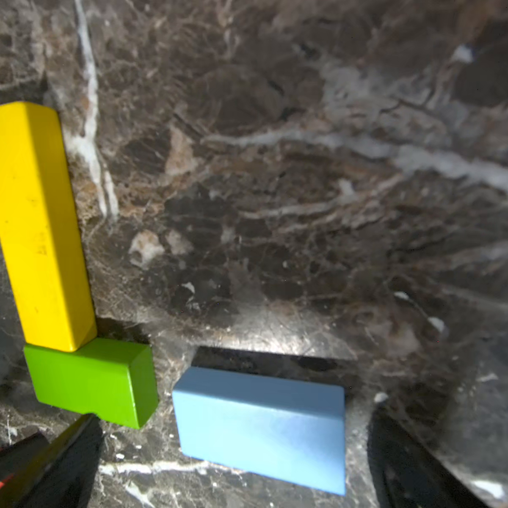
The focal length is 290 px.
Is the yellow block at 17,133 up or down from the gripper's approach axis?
Move up.
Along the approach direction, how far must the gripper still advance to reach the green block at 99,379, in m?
Roughly 0.020 m.
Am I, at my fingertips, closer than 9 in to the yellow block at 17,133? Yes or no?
Yes.
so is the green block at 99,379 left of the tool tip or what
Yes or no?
Yes.
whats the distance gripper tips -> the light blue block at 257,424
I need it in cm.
0.8 cm, roughly.
